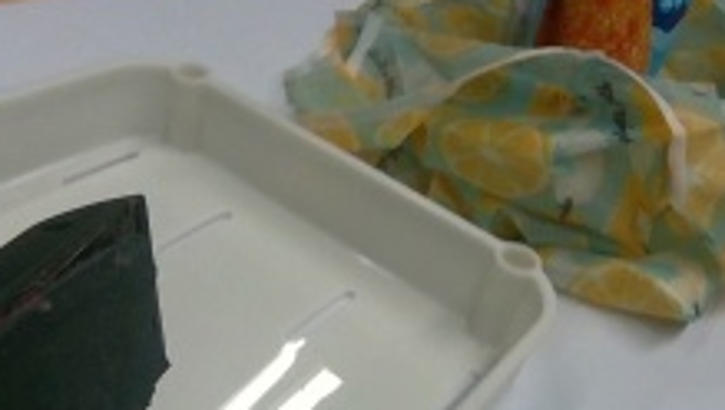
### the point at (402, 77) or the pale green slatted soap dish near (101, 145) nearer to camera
I can't answer that: there isn't a pale green slatted soap dish in the photo.

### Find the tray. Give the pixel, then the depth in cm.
(243, 302), 26.1 cm

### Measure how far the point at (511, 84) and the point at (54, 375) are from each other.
Looks like 22.9 cm.

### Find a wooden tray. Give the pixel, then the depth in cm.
I can't see the wooden tray here.

